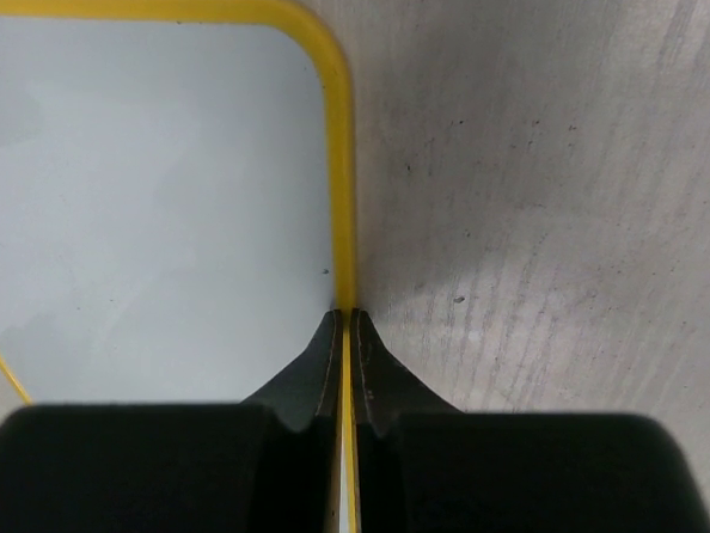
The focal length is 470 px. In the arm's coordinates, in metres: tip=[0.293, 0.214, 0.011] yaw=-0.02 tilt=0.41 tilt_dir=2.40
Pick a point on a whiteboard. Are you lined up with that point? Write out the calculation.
Whiteboard: at (150, 231)
Going straight down, the gripper lands at: (351, 314)
Error right in the image ≈ -0.071 m
Error up in the image ≈ 0.020 m
Image right, in the arm's axes = (cos(yaw), sin(yaw)) = (cos(-0.02), sin(-0.02)) = (1.000, -0.020)
Image up, in the arm's axes = (-sin(yaw), cos(yaw)) = (0.020, 1.000)
Move = error right × image right + error up × image up = -0.071 × (1.000, -0.020) + 0.020 × (0.020, 1.000) = (-0.071, 0.021) m
New position = tip + move = (0.293, 0.214) + (-0.071, 0.021) = (0.222, 0.235) m
Distance to move = √((-0.071)² + 0.021²) = 0.074 m
Lined up (within 0.02 m)? 0.074 ≥ 0.02, so no
